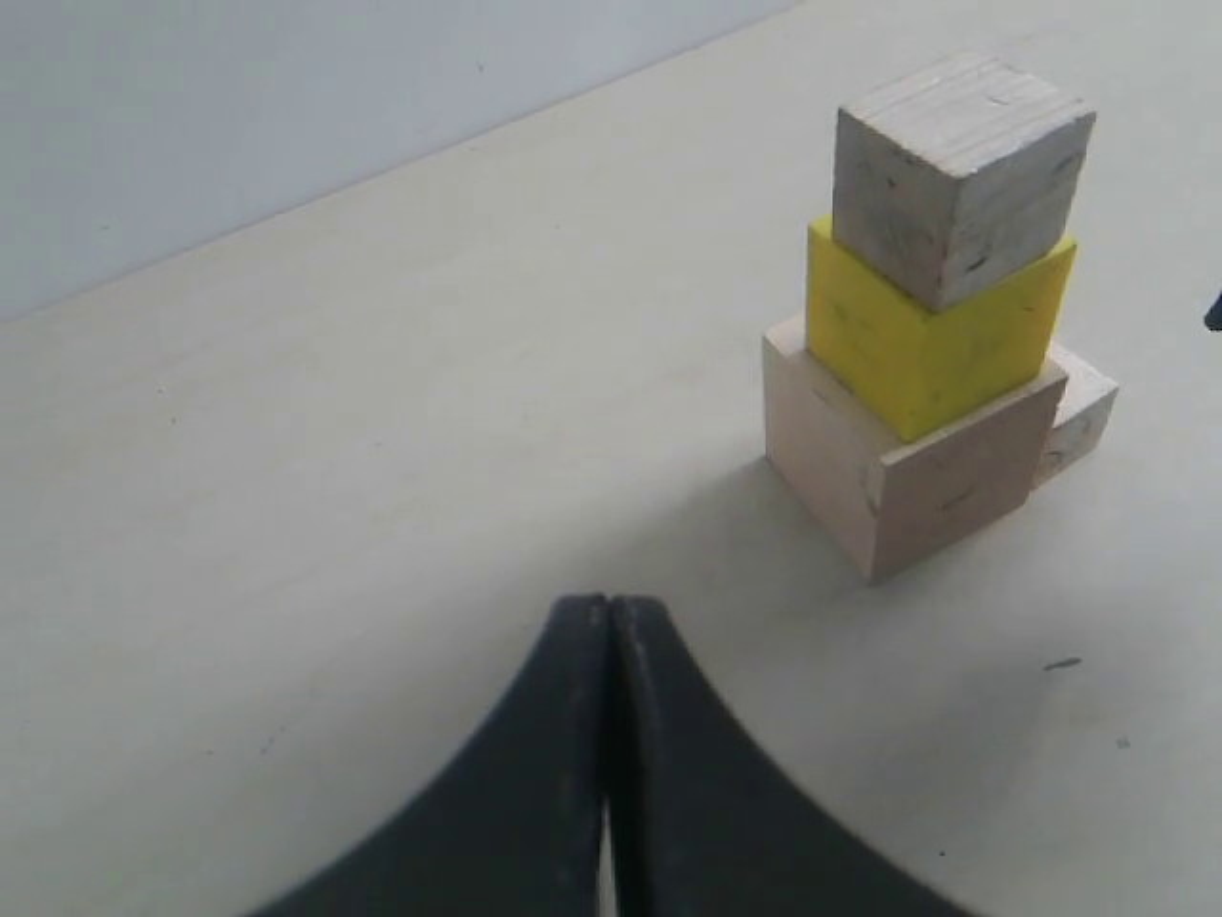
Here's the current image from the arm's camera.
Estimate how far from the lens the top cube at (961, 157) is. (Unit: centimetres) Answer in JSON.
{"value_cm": 25.3}

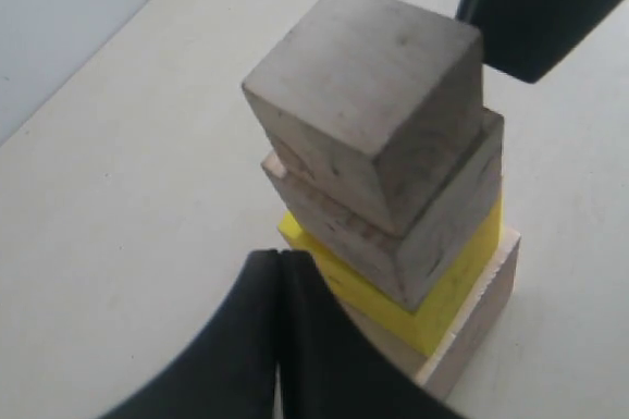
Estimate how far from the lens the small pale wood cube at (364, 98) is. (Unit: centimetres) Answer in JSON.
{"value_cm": 11.1}

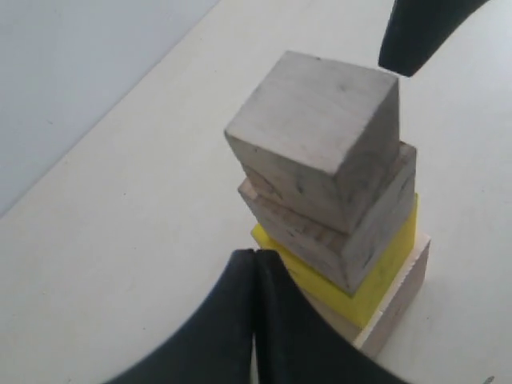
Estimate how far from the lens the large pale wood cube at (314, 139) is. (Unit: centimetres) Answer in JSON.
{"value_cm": 10.9}

